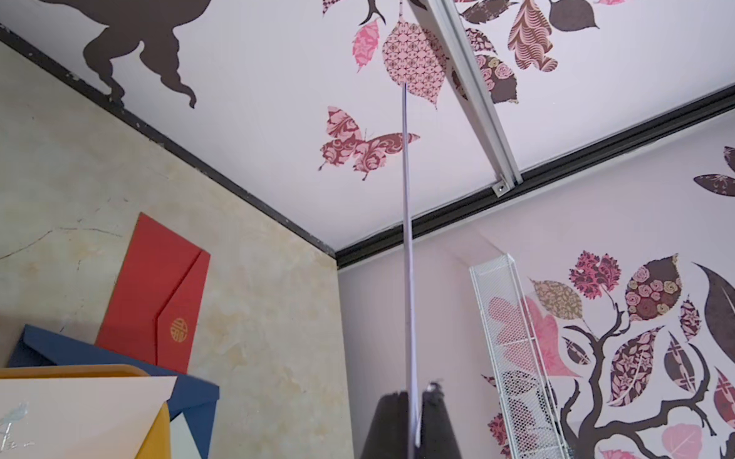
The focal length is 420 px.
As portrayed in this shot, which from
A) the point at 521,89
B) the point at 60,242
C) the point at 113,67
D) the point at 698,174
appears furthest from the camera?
the point at 698,174

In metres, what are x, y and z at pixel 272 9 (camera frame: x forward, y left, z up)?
(0.513, 0.116, 0.258)

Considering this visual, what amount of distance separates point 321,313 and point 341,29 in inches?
19.33

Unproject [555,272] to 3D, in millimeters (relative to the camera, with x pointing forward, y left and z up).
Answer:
(797, -367, -76)

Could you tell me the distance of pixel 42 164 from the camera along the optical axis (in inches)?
17.46

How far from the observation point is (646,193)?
766 mm

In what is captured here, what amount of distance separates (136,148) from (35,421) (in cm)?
32.8

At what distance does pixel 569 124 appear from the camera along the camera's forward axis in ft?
2.521

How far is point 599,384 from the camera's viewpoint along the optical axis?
698mm

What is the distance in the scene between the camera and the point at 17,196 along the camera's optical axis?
1.364 ft

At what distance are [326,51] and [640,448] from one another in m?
0.726

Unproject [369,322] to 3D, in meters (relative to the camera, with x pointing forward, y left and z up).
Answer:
(0.940, -0.010, -0.185)

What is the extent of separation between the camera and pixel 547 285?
0.796 metres

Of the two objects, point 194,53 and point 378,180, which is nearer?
point 194,53

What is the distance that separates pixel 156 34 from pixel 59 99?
124mm

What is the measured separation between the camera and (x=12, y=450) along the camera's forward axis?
0.307 metres

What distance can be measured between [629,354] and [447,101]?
0.502 metres

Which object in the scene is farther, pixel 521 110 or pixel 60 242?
pixel 521 110

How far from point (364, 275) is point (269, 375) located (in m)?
0.381

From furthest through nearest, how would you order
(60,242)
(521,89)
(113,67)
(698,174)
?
(698,174)
(521,89)
(113,67)
(60,242)

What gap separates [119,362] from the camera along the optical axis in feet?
1.487

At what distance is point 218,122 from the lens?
641 millimetres

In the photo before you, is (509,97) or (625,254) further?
(625,254)
